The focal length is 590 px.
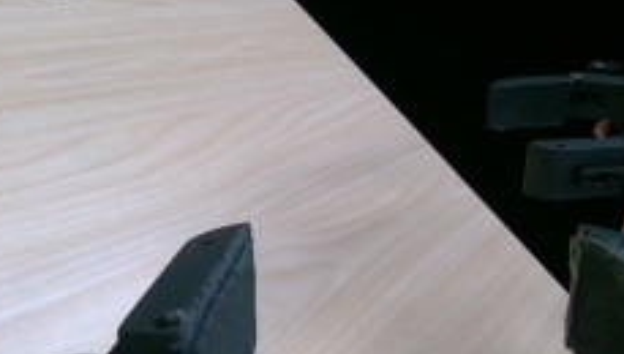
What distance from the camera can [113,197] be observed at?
32.3cm

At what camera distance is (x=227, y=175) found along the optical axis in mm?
381

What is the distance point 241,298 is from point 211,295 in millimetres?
12

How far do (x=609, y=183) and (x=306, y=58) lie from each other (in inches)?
13.39

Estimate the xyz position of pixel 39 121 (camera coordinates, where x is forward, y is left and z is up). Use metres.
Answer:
(0.336, 0.146, 0.029)

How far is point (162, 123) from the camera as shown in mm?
384

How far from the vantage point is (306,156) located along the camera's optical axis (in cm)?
43.6

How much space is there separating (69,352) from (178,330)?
0.691 ft

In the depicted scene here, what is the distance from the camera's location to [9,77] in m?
0.349

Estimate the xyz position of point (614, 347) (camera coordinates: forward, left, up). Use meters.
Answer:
(0.082, -0.045, -0.025)

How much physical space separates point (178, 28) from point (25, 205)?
0.215 meters

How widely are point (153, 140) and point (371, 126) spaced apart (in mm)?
205

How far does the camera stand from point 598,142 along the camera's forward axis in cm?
23.4

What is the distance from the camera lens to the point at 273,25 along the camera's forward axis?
0.543 meters

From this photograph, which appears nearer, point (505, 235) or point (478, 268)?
point (478, 268)

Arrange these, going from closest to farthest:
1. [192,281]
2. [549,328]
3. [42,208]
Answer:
[192,281] → [42,208] → [549,328]

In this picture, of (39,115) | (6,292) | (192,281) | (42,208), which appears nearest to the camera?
(192,281)

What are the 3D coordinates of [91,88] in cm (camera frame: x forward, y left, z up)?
(37.4, 13.2, 5.2)

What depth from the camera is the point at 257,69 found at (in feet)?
1.581

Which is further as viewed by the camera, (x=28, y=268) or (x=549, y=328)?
(x=549, y=328)

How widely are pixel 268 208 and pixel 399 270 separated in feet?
0.330

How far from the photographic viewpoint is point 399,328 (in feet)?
1.191

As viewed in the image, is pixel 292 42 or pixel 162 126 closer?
pixel 162 126
